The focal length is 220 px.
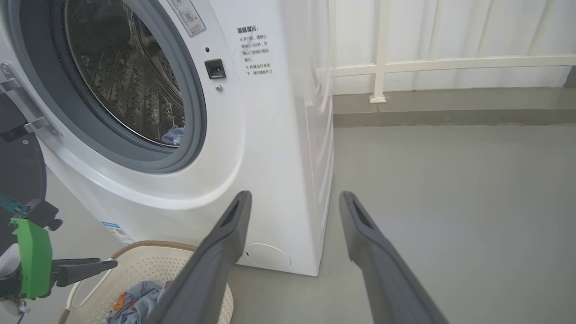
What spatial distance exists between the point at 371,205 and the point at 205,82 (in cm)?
52.7

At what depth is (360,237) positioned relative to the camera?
0.076 meters

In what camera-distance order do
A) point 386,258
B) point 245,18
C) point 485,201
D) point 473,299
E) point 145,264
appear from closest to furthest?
point 386,258
point 245,18
point 473,299
point 145,264
point 485,201

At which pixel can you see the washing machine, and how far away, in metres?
(270, 157), 0.286 metres

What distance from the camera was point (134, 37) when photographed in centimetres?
54.3

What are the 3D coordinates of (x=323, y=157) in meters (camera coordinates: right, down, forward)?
(0.074, -0.009, 0.452)

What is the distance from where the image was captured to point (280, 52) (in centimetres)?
20.9

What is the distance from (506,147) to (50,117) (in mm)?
1212

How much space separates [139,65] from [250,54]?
0.522 metres

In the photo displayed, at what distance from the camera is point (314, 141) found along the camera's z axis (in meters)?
0.346

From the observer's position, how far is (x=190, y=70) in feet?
0.852

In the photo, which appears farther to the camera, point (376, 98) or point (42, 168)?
point (376, 98)

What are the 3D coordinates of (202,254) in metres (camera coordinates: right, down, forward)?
(-0.026, 0.029, 0.068)

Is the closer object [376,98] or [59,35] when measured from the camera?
[59,35]

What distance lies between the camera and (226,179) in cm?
34.6

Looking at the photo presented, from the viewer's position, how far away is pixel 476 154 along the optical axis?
0.716 meters

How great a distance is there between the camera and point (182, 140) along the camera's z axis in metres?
0.328

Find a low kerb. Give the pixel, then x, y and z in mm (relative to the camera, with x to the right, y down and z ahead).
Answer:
[427,103], at (594, -246, 919)

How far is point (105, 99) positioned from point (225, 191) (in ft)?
1.077
